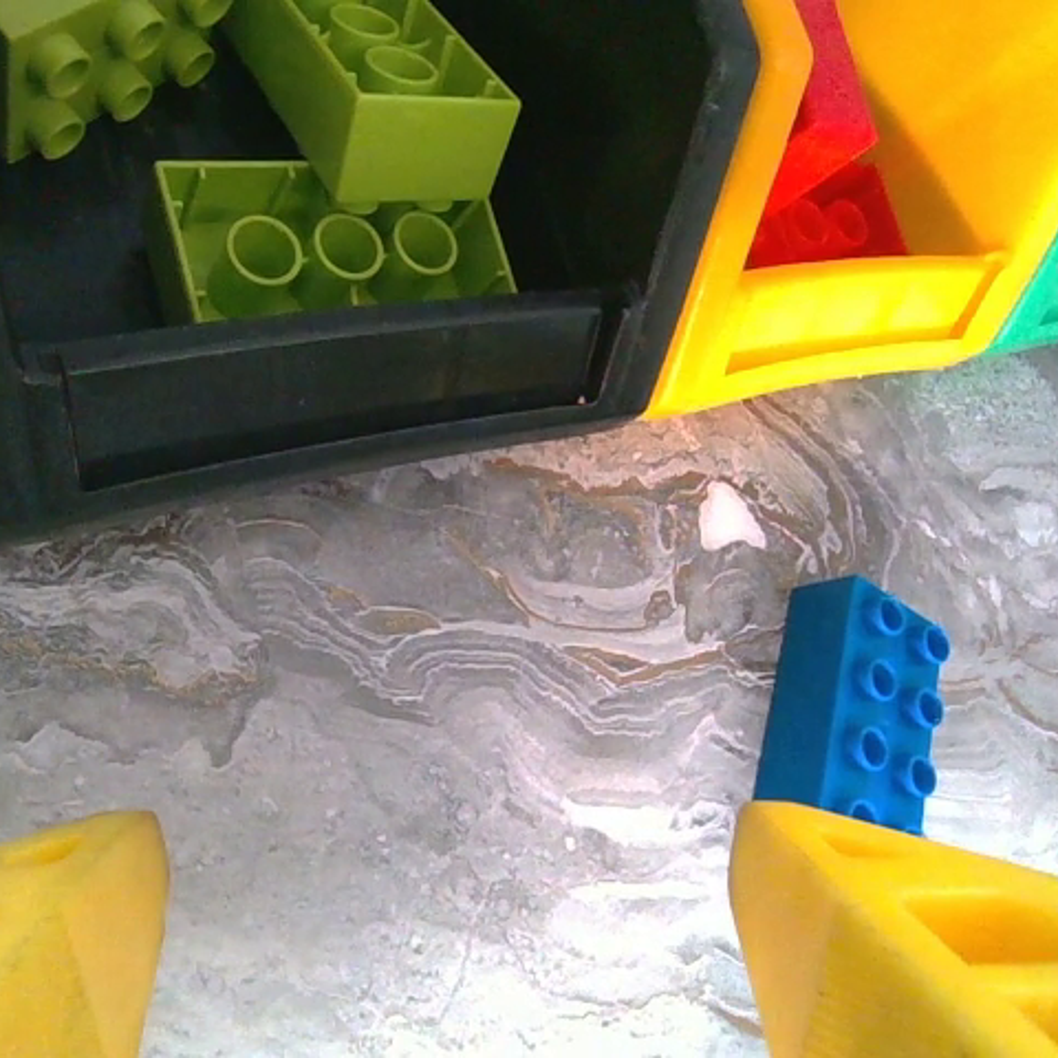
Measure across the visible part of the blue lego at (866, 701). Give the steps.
True span ≈ 3.7 cm
Endpoints: (775, 683), (941, 716)
Span in pixels = √((941 - 775)² + (716 - 683)²) = 169 px
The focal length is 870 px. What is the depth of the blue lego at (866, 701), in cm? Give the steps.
Distance = focal length × true span / span in pixels = 870 × 3.7 / 169 = 19.0 cm
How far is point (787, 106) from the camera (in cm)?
13.6
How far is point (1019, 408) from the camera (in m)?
0.284
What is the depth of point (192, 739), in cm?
14.8
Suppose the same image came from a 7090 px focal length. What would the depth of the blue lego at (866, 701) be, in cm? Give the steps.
Distance = focal length × true span / span in pixels = 7090 × 3.7 / 169 = 155.2 cm
